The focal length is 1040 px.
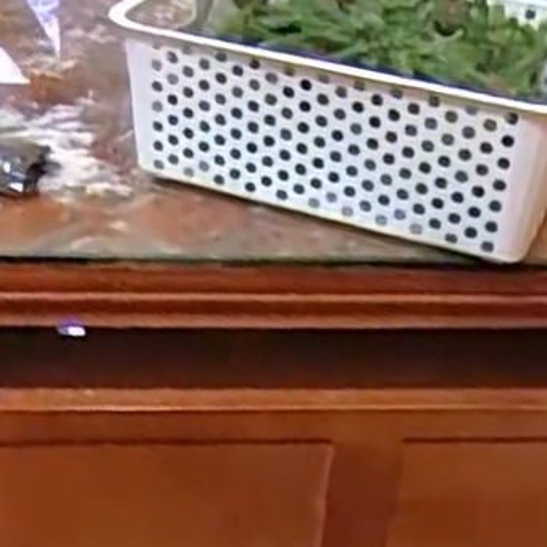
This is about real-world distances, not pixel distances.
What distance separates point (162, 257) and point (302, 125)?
0.12m

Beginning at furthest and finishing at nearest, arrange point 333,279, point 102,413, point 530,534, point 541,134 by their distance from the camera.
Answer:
point 530,534, point 102,413, point 333,279, point 541,134

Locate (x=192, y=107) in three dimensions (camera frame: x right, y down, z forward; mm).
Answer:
(-53, -110, 683)

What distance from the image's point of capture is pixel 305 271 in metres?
0.66

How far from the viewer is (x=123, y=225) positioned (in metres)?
0.67

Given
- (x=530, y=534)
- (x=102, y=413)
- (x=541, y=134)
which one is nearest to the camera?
(x=541, y=134)

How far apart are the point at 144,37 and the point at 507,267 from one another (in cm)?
27.5

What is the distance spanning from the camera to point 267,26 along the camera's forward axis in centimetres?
71.4

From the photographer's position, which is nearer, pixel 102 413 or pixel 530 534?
pixel 102 413

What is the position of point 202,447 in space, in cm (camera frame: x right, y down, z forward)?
(-5.4, 13.1, 78.6)

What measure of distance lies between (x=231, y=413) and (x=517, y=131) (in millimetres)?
300

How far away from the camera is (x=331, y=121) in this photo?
0.65 metres

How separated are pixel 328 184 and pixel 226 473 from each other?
249 mm

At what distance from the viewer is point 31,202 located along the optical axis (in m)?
0.70

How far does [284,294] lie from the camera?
26.55 inches

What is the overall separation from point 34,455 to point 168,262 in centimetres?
21.9

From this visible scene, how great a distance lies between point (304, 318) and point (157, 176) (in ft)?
0.48

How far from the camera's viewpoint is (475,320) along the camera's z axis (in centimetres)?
71.0

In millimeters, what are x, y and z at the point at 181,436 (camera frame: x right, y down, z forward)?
(-69, 121, 777)

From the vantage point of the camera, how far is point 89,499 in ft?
2.61

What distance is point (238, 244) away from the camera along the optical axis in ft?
2.33

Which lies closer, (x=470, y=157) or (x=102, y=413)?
(x=470, y=157)

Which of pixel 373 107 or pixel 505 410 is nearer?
pixel 373 107
